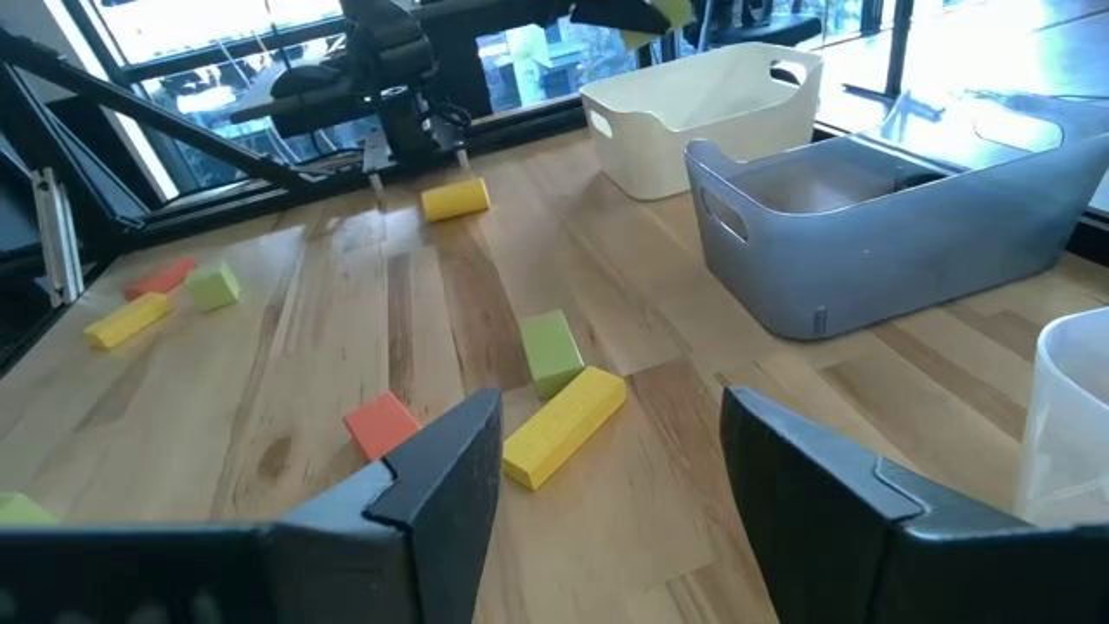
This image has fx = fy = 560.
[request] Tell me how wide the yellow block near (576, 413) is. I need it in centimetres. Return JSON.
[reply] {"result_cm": 2.6}
